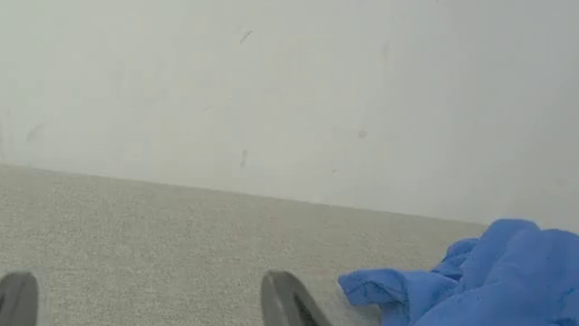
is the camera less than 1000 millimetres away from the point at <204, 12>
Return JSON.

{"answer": true}

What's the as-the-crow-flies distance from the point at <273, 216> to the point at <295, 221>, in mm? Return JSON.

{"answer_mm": 19}

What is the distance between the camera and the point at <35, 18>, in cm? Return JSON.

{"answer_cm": 51.7}

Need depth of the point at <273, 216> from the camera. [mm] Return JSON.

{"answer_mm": 461}

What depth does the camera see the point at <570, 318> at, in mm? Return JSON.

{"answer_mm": 282}

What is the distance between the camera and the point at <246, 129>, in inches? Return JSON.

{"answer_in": 24.2}

